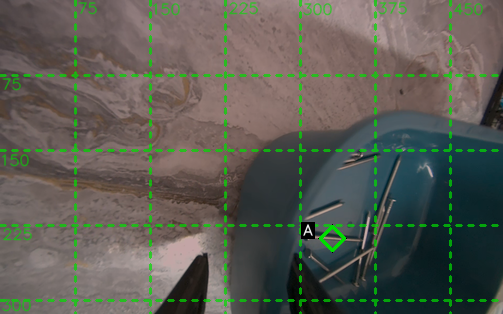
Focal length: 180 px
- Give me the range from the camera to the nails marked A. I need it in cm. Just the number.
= 15.1
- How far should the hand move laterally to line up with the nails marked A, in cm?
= right: 7.2
